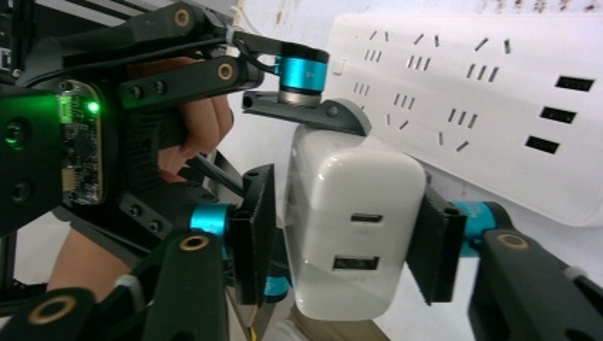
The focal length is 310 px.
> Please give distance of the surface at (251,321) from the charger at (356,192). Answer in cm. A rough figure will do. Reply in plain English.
The segment joining the surface at (251,321) and the charger at (356,192) has a length of 207 centimetres.
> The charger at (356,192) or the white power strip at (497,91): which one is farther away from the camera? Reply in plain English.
Of the charger at (356,192) and the white power strip at (497,91), the more remote from the camera is the white power strip.
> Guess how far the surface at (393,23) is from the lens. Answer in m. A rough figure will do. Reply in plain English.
From the lens, the surface at (393,23) is about 0.21 metres away.
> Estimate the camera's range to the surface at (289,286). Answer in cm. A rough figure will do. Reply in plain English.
The z-distance from the camera to the surface at (289,286) is 10 centimetres.
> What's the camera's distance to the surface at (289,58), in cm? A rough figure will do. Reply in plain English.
The surface at (289,58) sits 8 centimetres from the camera.
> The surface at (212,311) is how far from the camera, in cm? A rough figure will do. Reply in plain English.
In camera coordinates, the surface at (212,311) has a depth of 5 centimetres.
